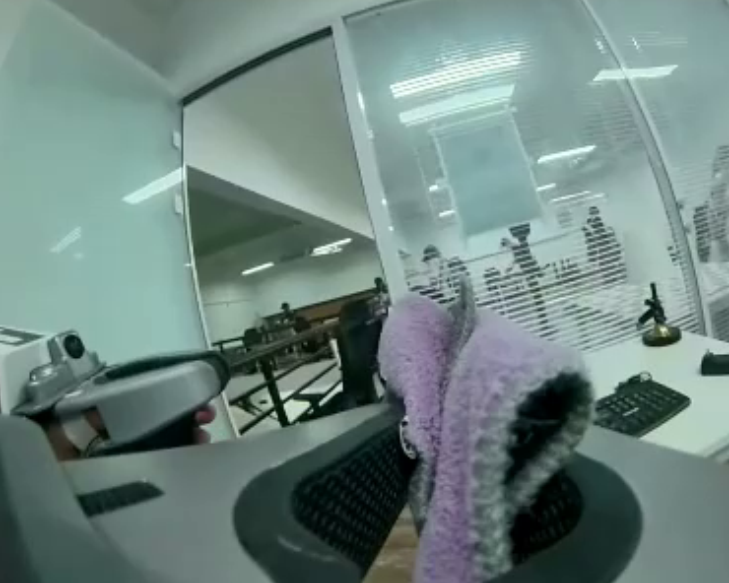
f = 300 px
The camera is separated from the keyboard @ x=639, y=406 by 0.426 m.
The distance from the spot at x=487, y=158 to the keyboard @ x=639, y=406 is 0.894 m.
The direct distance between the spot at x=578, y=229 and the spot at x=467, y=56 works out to 0.821 m.
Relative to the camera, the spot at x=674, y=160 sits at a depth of 0.662 m.
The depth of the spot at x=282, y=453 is 0.077 m.
